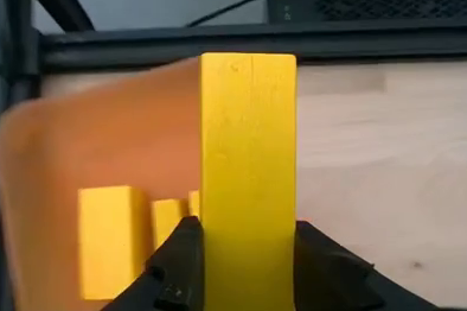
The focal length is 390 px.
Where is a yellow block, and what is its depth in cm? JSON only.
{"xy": [249, 175], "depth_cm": 9.4}
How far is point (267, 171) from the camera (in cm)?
9.4
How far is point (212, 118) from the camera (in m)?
0.093
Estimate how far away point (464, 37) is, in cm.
22.9
